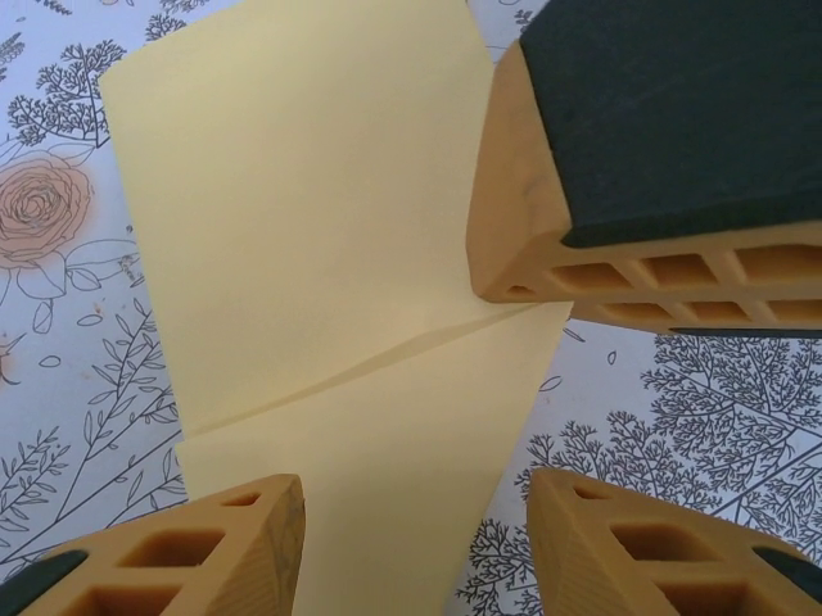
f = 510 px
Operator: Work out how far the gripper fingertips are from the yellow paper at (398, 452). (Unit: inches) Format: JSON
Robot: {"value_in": 1.3}
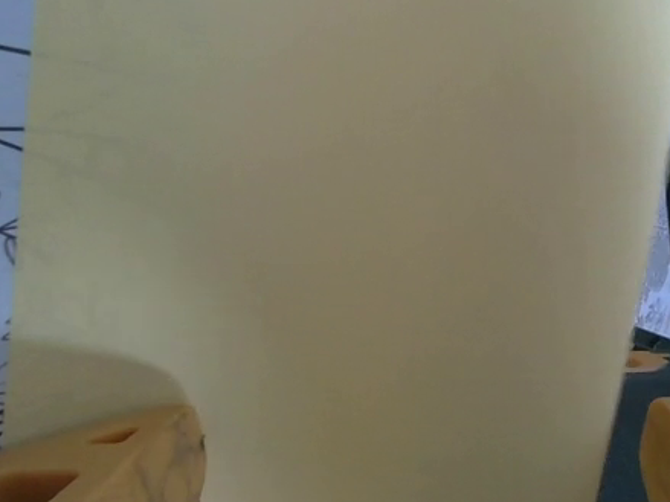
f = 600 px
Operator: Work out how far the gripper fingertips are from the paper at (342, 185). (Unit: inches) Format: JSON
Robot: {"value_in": 1.6}
